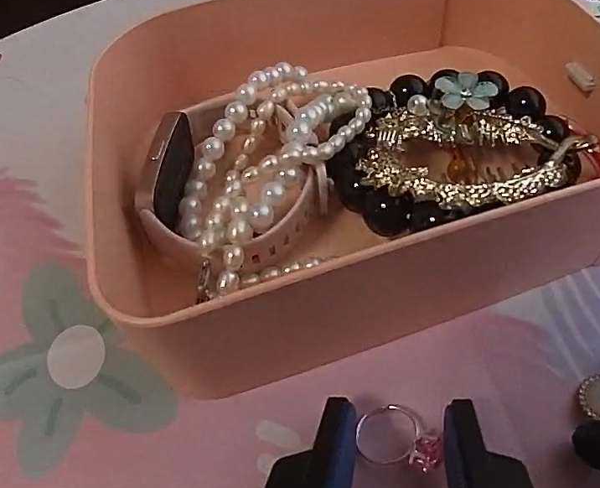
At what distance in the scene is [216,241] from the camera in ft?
0.46

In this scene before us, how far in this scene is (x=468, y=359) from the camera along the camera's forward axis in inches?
5.40

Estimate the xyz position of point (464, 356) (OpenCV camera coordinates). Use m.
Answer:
(0.046, 0.032, 0.138)

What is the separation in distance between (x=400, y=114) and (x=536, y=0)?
0.273 feet

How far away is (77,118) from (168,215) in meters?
0.10

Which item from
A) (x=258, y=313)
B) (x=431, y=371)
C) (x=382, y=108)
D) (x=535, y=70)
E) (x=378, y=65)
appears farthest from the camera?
(x=378, y=65)

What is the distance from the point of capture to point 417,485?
0.388 ft

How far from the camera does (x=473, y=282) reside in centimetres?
13.0

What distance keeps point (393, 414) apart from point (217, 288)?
5.8 cm

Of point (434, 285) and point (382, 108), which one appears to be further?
point (382, 108)

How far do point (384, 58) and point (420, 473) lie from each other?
17.4cm

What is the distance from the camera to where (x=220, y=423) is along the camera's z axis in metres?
0.13

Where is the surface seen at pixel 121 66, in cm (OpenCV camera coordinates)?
(-6.5, -6.2, 16.8)

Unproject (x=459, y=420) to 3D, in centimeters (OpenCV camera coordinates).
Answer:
(3.3, 3.8, 10.2)

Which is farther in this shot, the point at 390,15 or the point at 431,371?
the point at 390,15

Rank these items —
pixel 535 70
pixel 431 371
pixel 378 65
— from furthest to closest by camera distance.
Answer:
1. pixel 378 65
2. pixel 535 70
3. pixel 431 371

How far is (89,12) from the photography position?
284mm

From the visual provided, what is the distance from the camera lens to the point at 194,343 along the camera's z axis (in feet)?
0.36

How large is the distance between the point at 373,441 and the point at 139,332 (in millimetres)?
66

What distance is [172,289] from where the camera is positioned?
6.01 inches

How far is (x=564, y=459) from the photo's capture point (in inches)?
4.57

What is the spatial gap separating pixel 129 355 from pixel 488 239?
107mm

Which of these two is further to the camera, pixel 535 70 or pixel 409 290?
pixel 535 70
